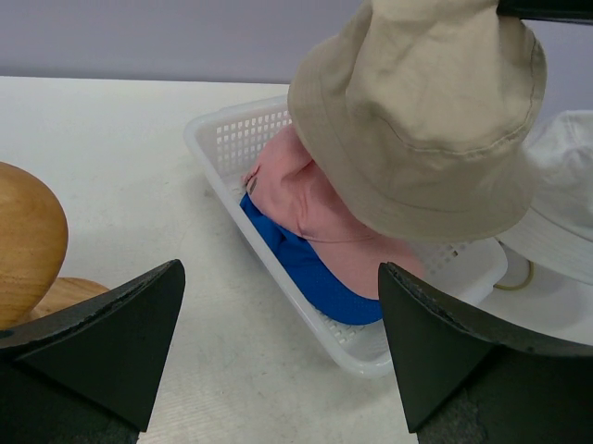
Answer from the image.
Prompt: If something moved straight from the lens to each object at the same pace, which trip, to the beige hat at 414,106 or the pink cap at 287,185, would be quicker?
Response: The beige hat.

Prompt: Imagine a barrier running down the right edge of the frame. Which would be nearer to it sideways, the beige hat or the pink cap at 287,185?
Response: The beige hat.

Prompt: For which would a laser rangefinder at the camera measure a longer light flight time: the pink cap at 287,185 or the beige hat?
Response: The pink cap.

Prompt: To decrease the gap between the pink cap at 287,185 and the beige hat by moving only the pink cap at 287,185, do I sweep it left or right in the image?
Response: Right.

Prompt: If the picture loses rows of pixels from its top, does the beige hat outlast the pink cap at 287,185?
Response: No.

